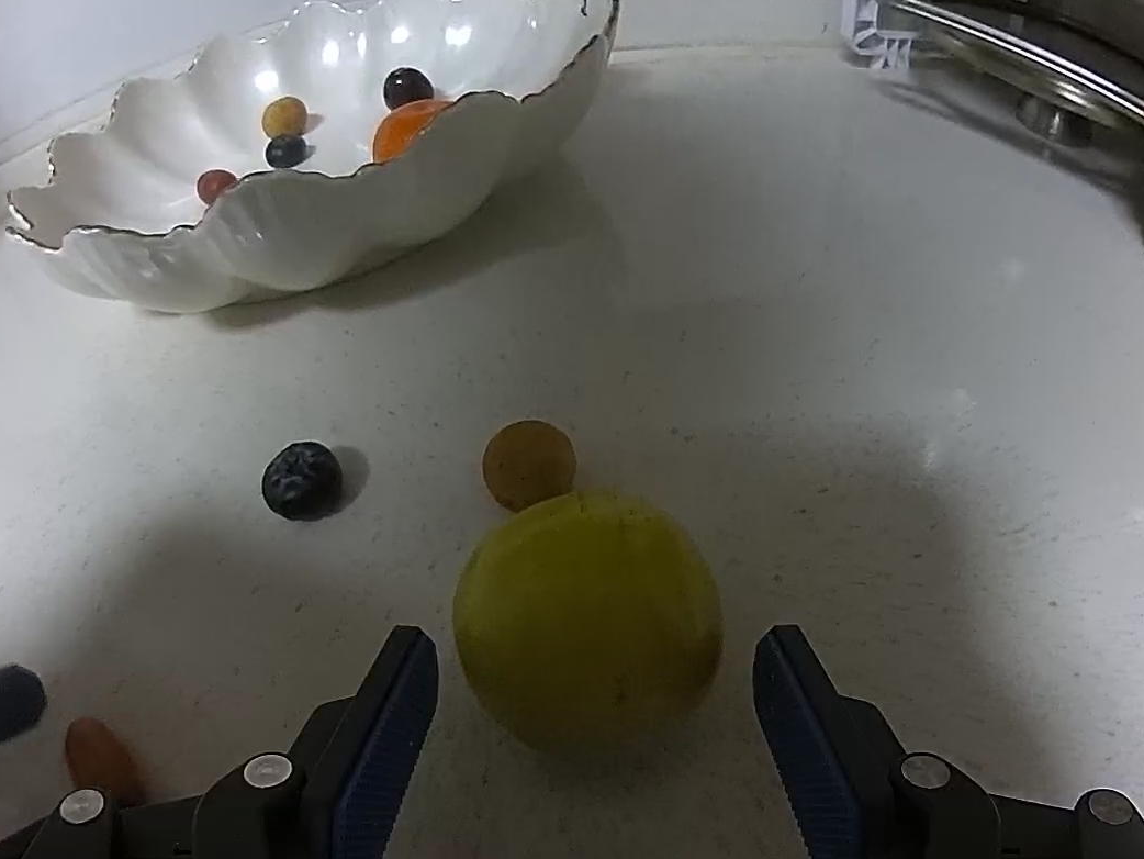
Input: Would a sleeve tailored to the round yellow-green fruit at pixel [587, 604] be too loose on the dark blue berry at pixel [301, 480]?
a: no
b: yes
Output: b
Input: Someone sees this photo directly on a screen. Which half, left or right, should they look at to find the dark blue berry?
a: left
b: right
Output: a
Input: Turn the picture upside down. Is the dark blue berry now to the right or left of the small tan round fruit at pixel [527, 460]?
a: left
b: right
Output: b
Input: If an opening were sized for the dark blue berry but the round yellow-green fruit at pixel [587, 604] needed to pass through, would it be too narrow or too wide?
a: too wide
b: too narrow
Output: b
